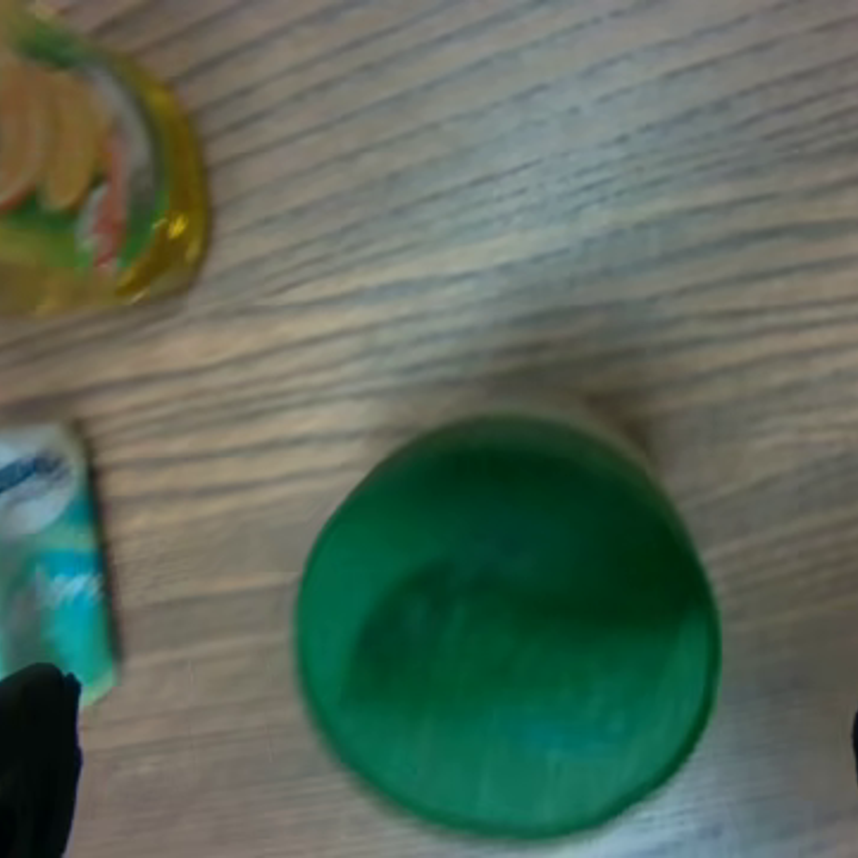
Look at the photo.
In 3D, how far are the fingertips from the green-lidded jar at pixel (511, 630) (centimeters)? -> 2.0
